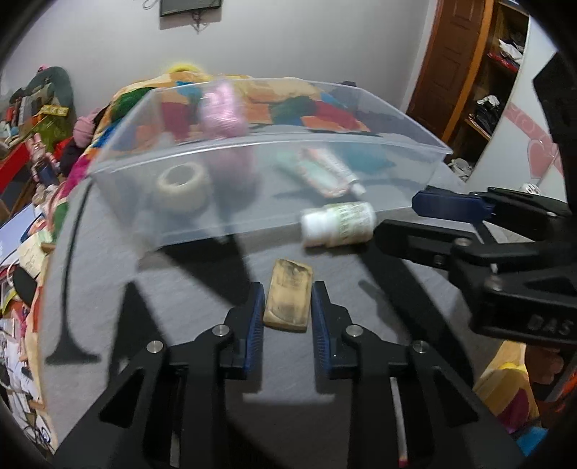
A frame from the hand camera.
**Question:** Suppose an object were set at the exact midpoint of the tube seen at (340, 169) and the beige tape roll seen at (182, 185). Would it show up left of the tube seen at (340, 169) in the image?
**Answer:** yes

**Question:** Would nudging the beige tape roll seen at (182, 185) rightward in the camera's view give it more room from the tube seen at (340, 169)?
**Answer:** no

